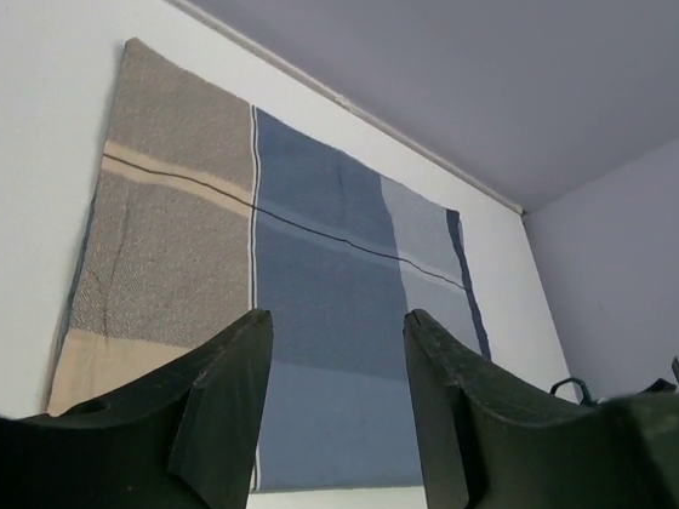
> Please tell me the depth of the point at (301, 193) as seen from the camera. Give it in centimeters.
54.2 cm
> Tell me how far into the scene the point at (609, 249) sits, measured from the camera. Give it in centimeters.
89.8 cm
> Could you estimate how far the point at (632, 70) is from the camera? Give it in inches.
28.2 in
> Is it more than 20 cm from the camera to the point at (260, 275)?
yes
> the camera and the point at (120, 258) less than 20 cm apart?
no
